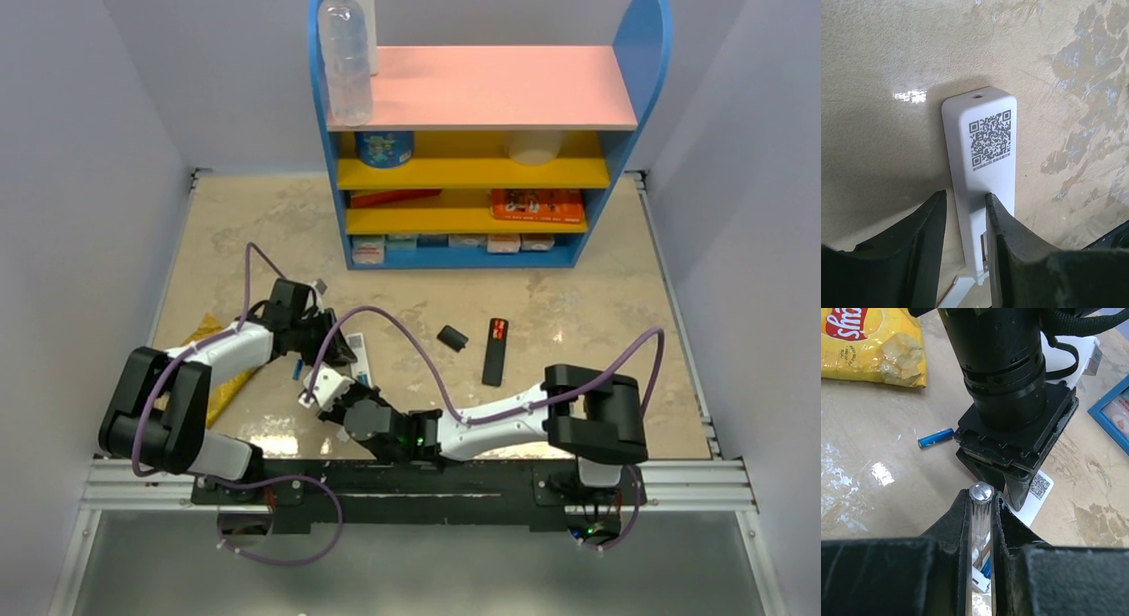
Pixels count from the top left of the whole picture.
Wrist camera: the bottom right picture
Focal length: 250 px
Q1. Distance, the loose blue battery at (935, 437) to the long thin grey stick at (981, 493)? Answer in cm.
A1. ~16.6 centimeters

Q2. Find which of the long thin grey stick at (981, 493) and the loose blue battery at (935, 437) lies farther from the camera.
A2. the loose blue battery

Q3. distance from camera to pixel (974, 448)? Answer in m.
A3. ~0.204 meters

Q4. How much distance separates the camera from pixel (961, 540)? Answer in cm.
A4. ~8.1 centimeters

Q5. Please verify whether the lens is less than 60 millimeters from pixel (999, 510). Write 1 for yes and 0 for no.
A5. 0

